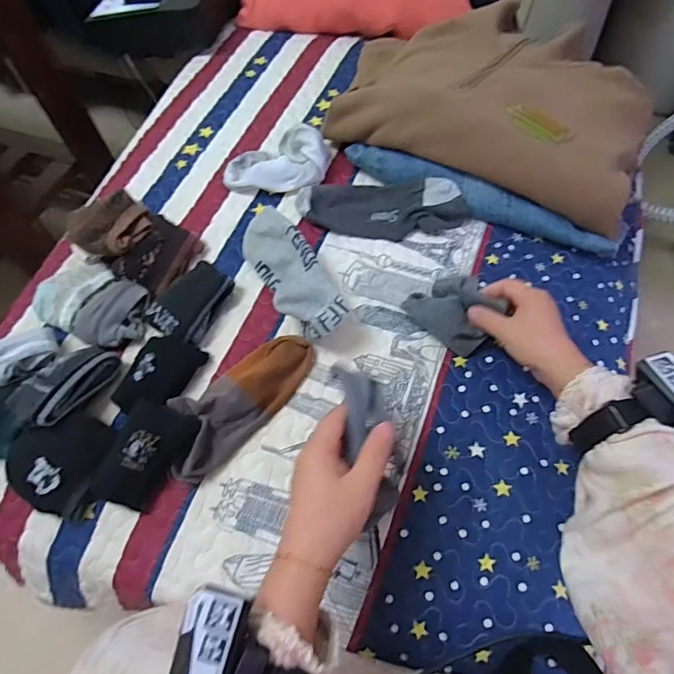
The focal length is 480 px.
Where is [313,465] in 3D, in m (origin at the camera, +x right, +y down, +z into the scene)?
(-0.017, 0.093, 0.347)

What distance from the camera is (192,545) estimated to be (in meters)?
0.46

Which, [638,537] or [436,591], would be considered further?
[436,591]

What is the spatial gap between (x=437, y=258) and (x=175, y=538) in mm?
416

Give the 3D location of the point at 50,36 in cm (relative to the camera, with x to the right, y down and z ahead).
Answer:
(-61.5, -64.7, 104.0)

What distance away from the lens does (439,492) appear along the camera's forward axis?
458mm

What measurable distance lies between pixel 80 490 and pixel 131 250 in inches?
10.25

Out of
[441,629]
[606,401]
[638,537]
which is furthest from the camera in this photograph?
[441,629]

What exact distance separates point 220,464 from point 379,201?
14.58 inches

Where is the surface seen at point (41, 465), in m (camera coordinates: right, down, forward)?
(-0.275, 0.119, 0.454)

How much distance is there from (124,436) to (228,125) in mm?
481

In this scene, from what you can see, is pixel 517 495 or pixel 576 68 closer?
pixel 517 495

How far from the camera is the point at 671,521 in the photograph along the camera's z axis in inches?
12.72

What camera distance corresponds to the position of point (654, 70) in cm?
120.2

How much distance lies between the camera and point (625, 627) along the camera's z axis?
0.959ft

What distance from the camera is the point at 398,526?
1.466 feet

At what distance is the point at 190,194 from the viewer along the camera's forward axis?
0.65 meters

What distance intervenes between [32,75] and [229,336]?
71.4cm

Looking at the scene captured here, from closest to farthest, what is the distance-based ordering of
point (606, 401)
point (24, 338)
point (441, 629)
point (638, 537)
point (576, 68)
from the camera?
1. point (638, 537)
2. point (606, 401)
3. point (441, 629)
4. point (24, 338)
5. point (576, 68)

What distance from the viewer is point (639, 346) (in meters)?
1.11

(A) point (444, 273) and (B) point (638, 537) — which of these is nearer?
(B) point (638, 537)

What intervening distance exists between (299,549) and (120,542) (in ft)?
0.81

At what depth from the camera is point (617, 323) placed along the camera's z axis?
1.847 feet
